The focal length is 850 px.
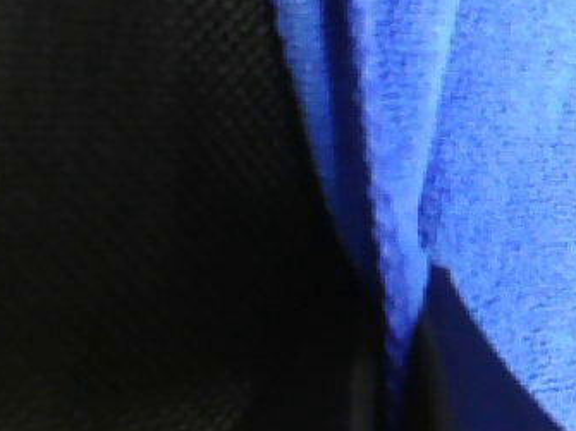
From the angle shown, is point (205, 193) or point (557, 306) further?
point (557, 306)

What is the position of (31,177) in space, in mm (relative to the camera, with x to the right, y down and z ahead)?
(-26, -4, 93)

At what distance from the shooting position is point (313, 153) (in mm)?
106

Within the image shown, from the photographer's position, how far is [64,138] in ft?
0.305

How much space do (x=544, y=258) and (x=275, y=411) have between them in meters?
0.059

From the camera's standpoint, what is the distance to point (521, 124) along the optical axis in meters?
0.120

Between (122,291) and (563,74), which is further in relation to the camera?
(563,74)

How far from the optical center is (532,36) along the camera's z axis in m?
0.118

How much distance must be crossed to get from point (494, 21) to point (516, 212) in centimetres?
2.9

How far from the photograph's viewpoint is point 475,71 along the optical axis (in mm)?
115

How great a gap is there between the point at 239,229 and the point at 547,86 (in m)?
0.051

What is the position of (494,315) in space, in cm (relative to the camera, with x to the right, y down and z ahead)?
(3.0, 1.5, 12.5)

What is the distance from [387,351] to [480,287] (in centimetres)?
2.3

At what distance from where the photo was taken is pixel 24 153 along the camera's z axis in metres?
0.092

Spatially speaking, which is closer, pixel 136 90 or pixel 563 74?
pixel 136 90

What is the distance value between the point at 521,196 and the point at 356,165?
0.031 meters

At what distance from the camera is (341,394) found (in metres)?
0.087

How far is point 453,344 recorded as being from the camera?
0.095 metres

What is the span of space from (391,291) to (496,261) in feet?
0.075

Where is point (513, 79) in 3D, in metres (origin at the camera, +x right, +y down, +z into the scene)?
(0.032, -0.019, 0.118)

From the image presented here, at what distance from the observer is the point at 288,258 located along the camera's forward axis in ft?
0.358
